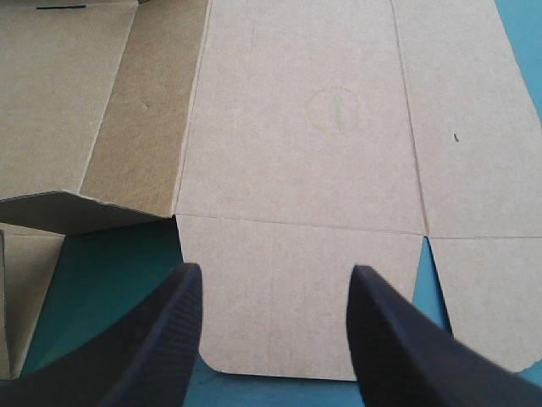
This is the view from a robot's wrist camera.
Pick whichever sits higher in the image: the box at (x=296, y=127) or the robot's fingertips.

In the image, the box at (x=296, y=127) appears higher than the robot's fingertips.

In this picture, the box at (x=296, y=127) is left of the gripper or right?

Right, no doubt.

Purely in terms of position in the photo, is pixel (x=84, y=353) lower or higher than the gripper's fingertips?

In the photo, pixel (x=84, y=353) appears lower than the gripper's fingertips.

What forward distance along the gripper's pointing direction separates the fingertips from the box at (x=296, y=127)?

24 cm ahead.

